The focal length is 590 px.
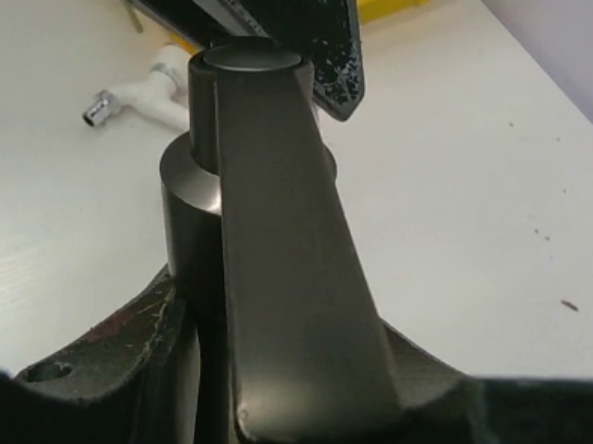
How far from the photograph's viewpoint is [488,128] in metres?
0.61

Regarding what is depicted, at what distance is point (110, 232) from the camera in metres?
0.44

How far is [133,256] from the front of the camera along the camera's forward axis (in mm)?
433

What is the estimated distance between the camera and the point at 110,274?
42.1 centimetres

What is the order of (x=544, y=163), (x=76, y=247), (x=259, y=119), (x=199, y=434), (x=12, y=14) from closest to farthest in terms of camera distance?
(x=259, y=119) < (x=199, y=434) < (x=76, y=247) < (x=12, y=14) < (x=544, y=163)

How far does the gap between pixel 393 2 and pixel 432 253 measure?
0.988ft

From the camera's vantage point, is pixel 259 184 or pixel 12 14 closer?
pixel 259 184

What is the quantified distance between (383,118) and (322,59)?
41.5 cm

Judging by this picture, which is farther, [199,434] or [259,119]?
[199,434]

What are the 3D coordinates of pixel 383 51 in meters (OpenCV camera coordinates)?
(0.093, -0.184, 0.631)

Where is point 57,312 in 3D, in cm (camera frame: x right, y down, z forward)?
(-16.3, 6.1, 39.8)

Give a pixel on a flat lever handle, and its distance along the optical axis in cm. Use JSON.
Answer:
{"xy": [276, 208], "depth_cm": 6.9}

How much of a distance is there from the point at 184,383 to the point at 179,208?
0.104ft

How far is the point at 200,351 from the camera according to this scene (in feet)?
0.34

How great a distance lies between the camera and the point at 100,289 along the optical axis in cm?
41.4

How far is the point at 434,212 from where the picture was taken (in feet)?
1.75

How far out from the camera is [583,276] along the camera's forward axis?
21.43 inches

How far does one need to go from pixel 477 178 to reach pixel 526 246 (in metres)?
0.08

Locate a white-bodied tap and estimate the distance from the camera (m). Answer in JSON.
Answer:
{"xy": [139, 95], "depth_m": 0.484}
